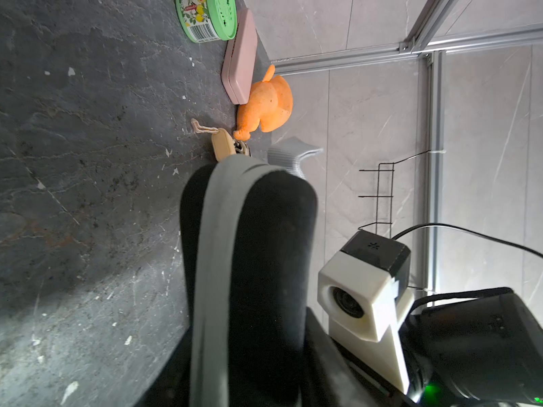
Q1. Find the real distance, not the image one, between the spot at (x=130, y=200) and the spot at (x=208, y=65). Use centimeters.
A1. 23.5

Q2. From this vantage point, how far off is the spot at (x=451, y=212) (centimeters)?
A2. 69.2

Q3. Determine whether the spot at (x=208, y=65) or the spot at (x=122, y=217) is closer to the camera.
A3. spot at (x=122, y=217)

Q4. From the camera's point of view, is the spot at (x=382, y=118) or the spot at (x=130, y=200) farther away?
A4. spot at (x=382, y=118)

